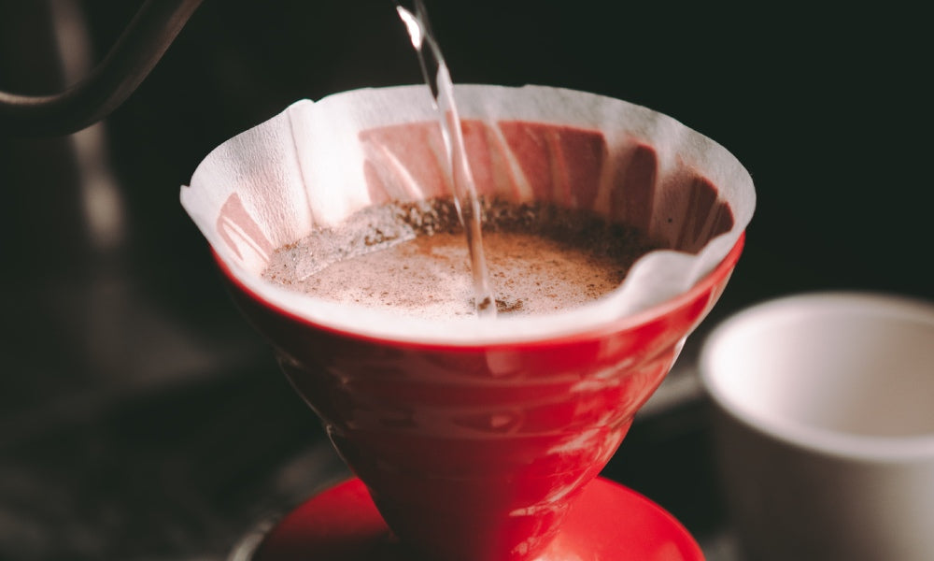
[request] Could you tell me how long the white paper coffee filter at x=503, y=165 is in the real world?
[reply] around 12.2 centimetres
